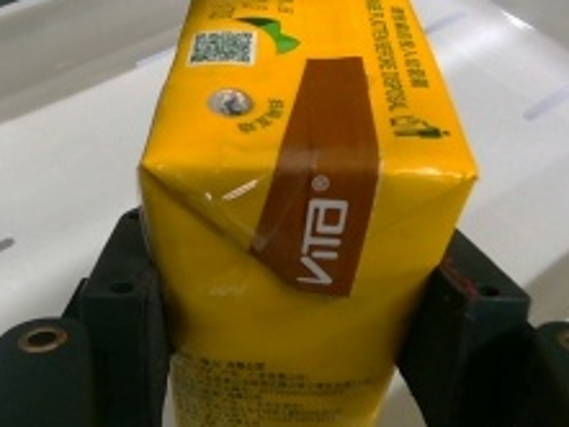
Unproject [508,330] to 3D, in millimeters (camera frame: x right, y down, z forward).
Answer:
(29, 15, 76)

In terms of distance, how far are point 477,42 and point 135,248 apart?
9.15 inches

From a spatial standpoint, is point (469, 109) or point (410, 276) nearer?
point (410, 276)

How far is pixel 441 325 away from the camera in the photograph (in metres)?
0.081

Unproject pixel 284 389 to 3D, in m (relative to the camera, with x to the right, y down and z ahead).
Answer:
(0.000, 0.028, 0.090)

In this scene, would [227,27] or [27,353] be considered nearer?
[27,353]

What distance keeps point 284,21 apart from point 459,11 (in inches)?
8.78

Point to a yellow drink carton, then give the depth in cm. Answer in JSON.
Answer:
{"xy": [310, 189], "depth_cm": 6.9}

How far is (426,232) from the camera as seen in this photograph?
0.075m

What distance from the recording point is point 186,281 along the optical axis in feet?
0.256

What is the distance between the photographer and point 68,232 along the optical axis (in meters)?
0.187

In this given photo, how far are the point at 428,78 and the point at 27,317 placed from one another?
0.143 m

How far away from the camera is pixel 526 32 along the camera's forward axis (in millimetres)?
277

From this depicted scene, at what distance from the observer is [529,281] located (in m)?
0.197

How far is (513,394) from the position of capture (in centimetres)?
7.7

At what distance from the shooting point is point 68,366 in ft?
0.203
